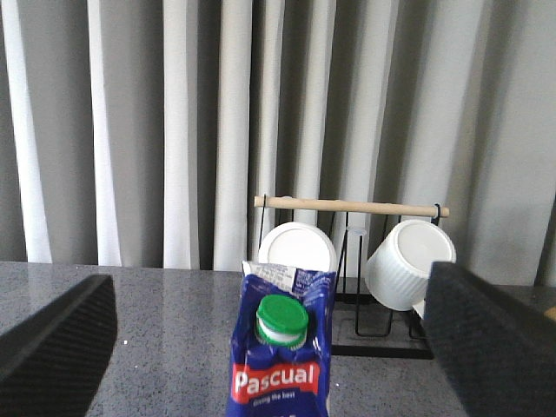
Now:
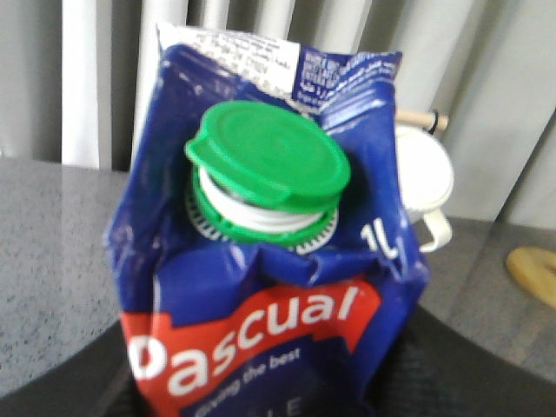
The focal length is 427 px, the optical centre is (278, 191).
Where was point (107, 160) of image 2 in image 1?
[196, 262]
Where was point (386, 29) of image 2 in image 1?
[400, 141]
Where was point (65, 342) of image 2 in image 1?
[185, 391]
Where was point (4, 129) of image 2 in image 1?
[125, 246]
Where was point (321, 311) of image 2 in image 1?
moved
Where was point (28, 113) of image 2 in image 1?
[141, 232]
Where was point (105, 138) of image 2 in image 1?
[195, 245]
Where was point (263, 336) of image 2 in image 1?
moved
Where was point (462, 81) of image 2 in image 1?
[472, 172]
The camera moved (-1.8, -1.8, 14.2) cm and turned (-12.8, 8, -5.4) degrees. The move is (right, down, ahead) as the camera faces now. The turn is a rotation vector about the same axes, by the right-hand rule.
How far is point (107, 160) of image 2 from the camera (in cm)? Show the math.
Match in image 1: (196, 262)
Lens distortion: small
With the camera's turn undone = (196, 262) rotated by (12.8, -8, 5.4) degrees = (131, 156)
Parallax in x = 131 - 107 = 24 px
Pixels from centre = 131 - 278 = -147 px
Depth = (focal length × move right - pixels from centre × move ahead) / parallax = (427 × (-1.8) - (-147) × 14.2) / 24 = (-768.6 - (-2087.4)) / 24 = 1318.8 / 24 = 54.9 cm
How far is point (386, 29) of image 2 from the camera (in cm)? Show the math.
Match in image 1: (400, 141)
Lens distortion: small
With the camera's turn undone = (400, 141) rotated by (12.8, -8, 5.4) degrees = (351, 53)
Parallax in x = 351 - 386 = -35 px
Pixels from centre = 351 - 278 = 73 px
Depth = (focal length × move right - pixels from centre × move ahead) / parallax = (427 × (-1.8) - 73 × 14.2) / (-35) = (-768.6 - 1036.6) / (-35) = -1805.2 / (-35) = 51.6 cm
